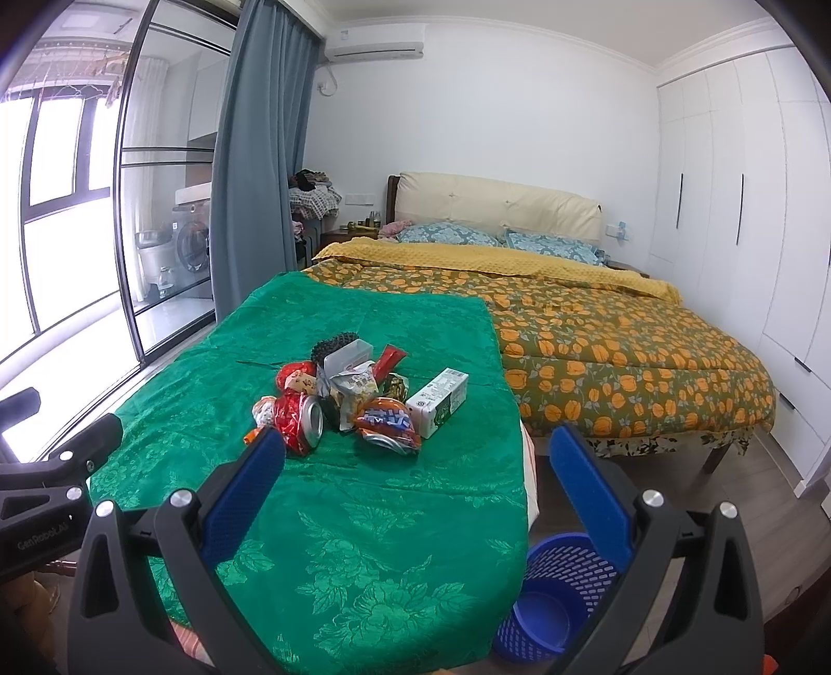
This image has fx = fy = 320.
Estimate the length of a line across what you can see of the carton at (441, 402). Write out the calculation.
Real span ≈ 5.8 cm
Edge pixels: (424, 385), (452, 413)
Span in pixels = sqrt((452 - 424)^2 + (413 - 385)^2) = 40 px
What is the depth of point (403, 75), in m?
1.963
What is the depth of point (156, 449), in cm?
31.6
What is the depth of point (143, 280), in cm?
215.4
